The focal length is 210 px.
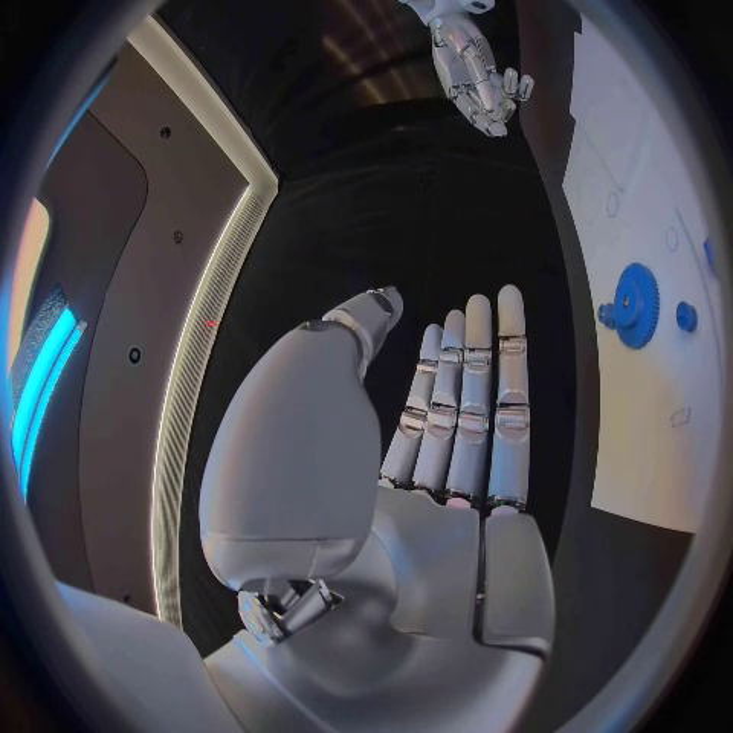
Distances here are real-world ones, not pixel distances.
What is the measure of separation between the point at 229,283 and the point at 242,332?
1.546ft

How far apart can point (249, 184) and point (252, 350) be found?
1285 millimetres

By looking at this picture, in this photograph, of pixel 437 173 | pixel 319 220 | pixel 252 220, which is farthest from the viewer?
pixel 252 220

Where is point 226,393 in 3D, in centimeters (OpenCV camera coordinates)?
(-75.7, 10.8, 94.9)

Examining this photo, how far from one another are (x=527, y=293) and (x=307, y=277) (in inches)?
32.79

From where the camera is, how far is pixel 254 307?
100.5 centimetres

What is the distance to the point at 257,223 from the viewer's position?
1.325 m

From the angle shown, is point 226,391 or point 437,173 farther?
point 226,391

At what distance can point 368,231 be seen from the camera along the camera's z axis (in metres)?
0.768

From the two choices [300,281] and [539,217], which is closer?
[539,217]

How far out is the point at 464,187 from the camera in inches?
24.71

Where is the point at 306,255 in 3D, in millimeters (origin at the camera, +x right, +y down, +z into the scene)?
(-300, -427, 907)

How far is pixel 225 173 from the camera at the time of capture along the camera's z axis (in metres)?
1.159

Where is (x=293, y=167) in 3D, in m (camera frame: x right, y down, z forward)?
(-0.595, -1.270, 1.286)

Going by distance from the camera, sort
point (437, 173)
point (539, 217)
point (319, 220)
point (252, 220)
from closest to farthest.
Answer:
point (539, 217), point (437, 173), point (319, 220), point (252, 220)

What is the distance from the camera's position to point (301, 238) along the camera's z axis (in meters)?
0.964

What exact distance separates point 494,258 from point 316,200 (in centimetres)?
95.2

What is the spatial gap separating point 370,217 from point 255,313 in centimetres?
69.0

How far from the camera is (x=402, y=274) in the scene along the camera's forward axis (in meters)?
0.658

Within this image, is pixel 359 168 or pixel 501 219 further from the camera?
pixel 359 168

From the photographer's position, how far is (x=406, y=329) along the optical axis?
0.608m

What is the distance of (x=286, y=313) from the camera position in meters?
0.869

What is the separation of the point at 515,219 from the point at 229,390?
1.370 m
